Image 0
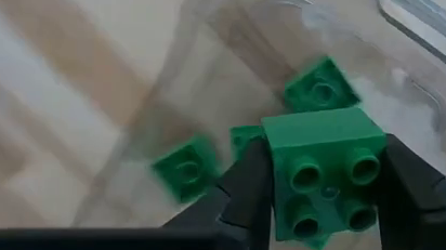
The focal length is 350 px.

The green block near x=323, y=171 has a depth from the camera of 3.5 inches.
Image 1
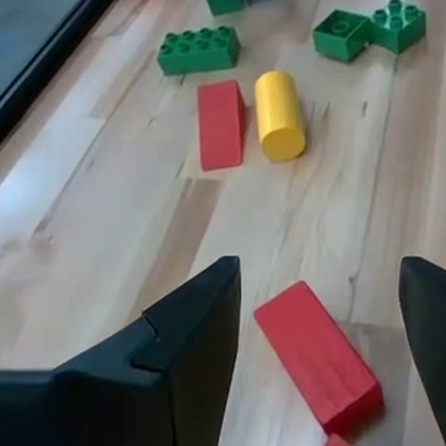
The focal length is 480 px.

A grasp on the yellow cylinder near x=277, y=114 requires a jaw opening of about 1.2 inches.
